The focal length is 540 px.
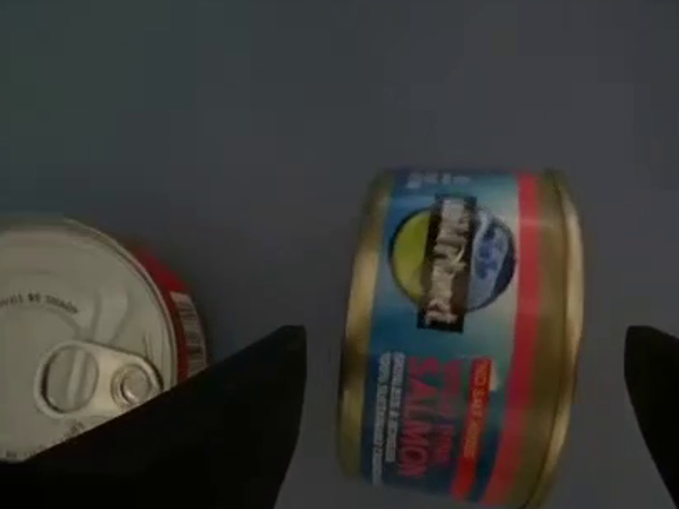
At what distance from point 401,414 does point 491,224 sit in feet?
0.14

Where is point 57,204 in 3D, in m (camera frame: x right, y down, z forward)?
(-0.093, -0.017, 0.195)

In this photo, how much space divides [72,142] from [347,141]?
0.306 ft

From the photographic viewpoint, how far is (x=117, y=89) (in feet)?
0.65

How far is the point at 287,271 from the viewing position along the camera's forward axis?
0.609ft

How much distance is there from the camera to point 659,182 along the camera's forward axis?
18.1 centimetres

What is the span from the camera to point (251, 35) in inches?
7.85

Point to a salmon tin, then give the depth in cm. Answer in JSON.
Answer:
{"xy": [459, 334], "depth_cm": 9.9}

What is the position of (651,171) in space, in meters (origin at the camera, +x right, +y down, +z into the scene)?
(0.113, -0.030, 0.182)

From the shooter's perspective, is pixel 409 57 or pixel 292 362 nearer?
pixel 292 362

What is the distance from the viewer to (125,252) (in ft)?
0.52

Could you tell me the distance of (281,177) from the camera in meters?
0.19

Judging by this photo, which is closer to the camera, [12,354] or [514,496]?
[514,496]

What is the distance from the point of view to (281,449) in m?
0.09

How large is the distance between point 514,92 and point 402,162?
0.161 ft

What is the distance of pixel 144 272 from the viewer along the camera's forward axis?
0.16 meters

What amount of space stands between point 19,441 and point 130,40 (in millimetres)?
134

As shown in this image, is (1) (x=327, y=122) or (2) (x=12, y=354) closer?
(2) (x=12, y=354)
